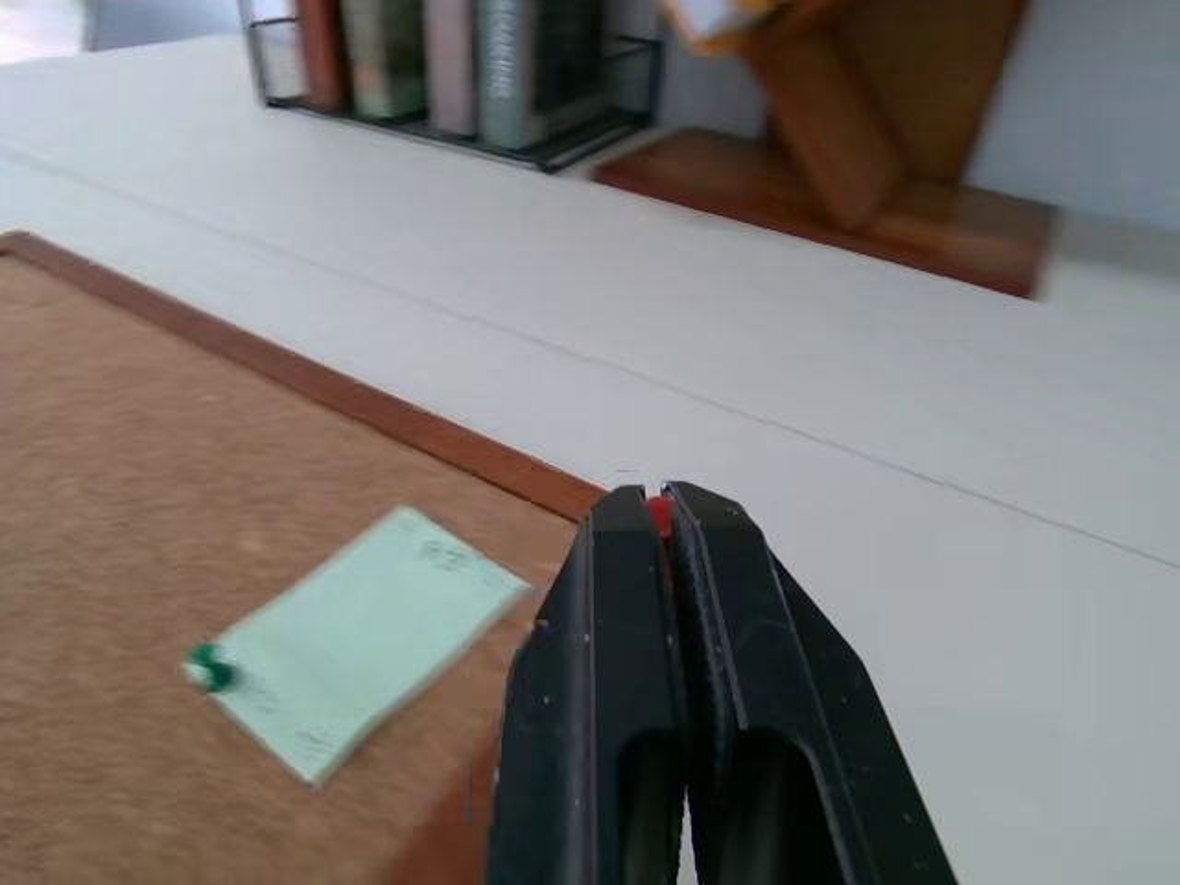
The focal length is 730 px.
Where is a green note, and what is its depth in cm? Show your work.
Pixel: (360, 635)
Endpoints: (246, 727), (454, 536)
Span in pixels = √((454 - 246)² + (727 - 536)²) = 282 px
Real span ≈ 7.5 cm
Depth = focal length · real span / span in pixels = 730 · 7.5 / 282 = 19.4 cm
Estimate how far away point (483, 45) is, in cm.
46.2
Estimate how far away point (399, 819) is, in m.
0.154
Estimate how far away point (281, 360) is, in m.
0.290
